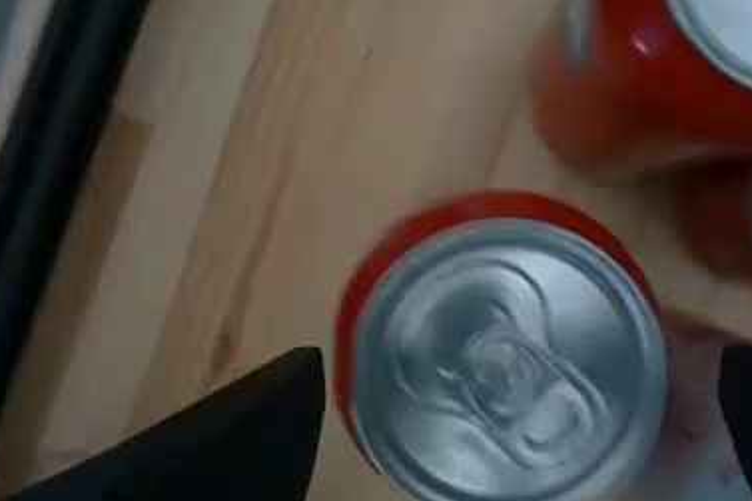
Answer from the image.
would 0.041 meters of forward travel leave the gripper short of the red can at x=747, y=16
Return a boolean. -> false
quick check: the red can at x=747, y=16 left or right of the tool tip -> right
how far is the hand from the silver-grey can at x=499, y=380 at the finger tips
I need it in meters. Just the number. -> 0.003
